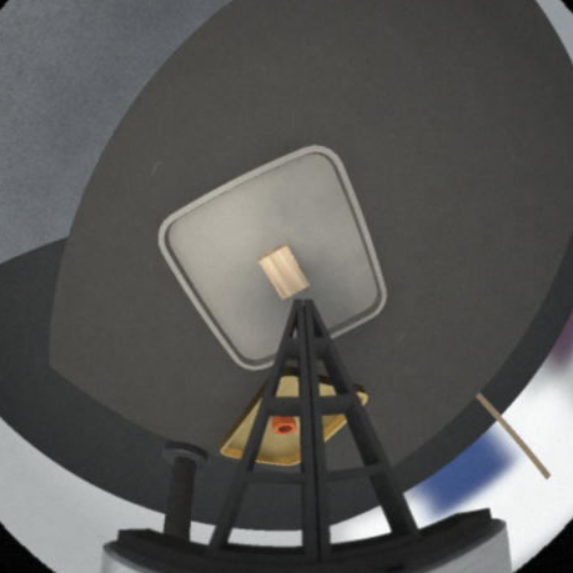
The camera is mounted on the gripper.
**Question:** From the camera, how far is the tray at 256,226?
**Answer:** 212 millimeters, roughly.

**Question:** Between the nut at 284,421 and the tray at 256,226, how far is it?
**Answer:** Straight line: 268 millimeters.

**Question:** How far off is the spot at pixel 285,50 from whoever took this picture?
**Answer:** The spot at pixel 285,50 sits about 148 millimeters away.

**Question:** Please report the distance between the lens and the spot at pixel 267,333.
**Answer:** It's about 259 millimeters away.

